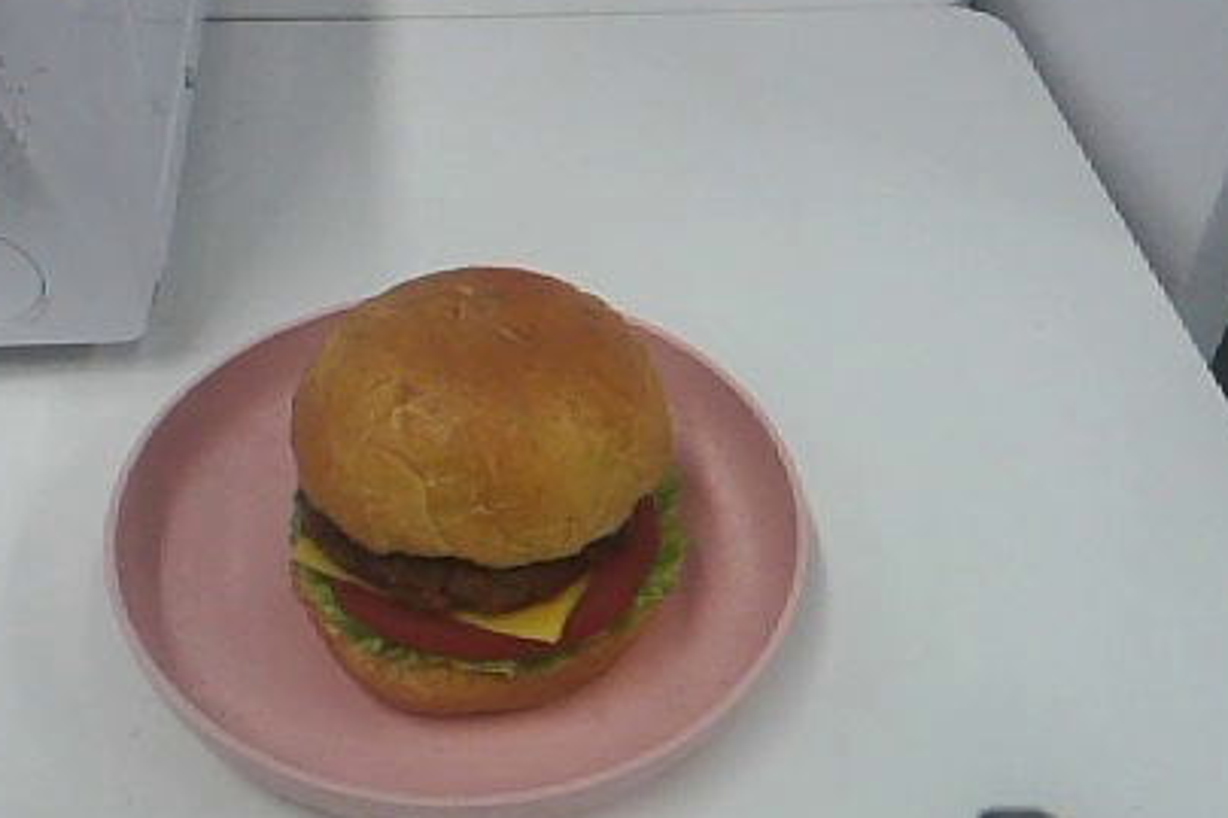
### width of the burger? Write numbers in words.
One hundred eight millimetres.

